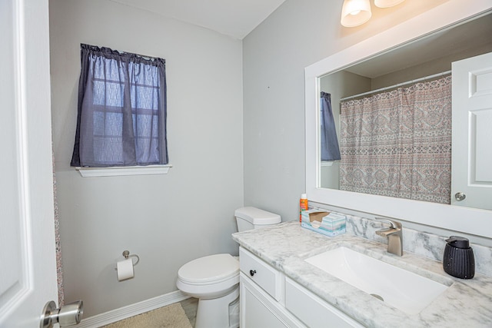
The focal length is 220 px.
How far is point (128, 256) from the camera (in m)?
1.794
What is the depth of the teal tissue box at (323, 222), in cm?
127.7
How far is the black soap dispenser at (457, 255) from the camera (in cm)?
79.2
